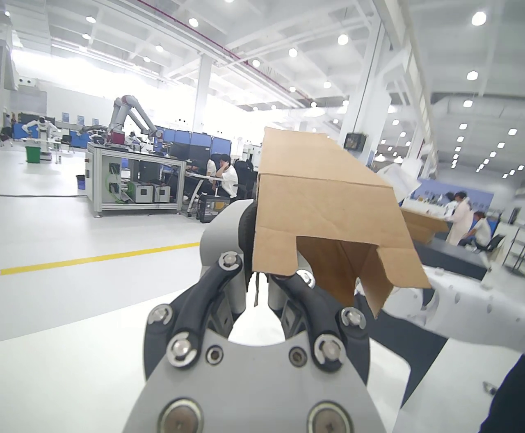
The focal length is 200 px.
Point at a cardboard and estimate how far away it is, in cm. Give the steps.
Pixel: (421, 226)
Endpoints: (419, 241), (426, 214)
Size in pixels = sqrt((426 - 419)^2 + (241 - 214)^2) = 28 px
Physical size ≈ 14.1 cm
Distance = focal length * physical size / size in pixels = 200 * 14.1 / 28 = 100.7 cm
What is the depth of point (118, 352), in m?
0.395
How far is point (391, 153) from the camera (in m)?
6.591
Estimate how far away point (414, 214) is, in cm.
97.4
